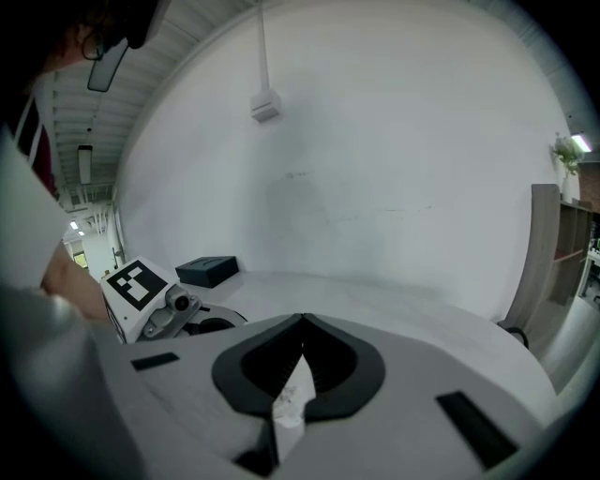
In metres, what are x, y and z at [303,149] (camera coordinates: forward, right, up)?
(0.378, 0.004, 0.273)

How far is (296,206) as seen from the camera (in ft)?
1.390

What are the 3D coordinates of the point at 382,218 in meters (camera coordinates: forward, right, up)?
(0.357, 0.220, 0.062)

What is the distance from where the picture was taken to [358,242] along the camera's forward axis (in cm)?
39.0

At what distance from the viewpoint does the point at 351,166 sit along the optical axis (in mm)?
351

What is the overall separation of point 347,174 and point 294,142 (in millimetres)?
188

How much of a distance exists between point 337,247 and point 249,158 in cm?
42.1

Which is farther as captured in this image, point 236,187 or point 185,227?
point 185,227

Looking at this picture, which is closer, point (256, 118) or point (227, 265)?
point (256, 118)

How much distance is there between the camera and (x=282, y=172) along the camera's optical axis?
413 millimetres

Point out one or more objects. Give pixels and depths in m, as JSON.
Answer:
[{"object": "black flat box", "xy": [207, 271], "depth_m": 0.421}]

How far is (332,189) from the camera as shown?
0.381 m

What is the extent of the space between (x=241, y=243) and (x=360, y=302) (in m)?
0.453

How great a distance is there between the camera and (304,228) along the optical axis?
17.01 inches

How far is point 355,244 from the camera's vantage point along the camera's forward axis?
0.395m

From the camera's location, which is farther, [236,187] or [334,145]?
[236,187]

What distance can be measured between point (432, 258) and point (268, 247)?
528 millimetres

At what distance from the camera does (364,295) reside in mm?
313
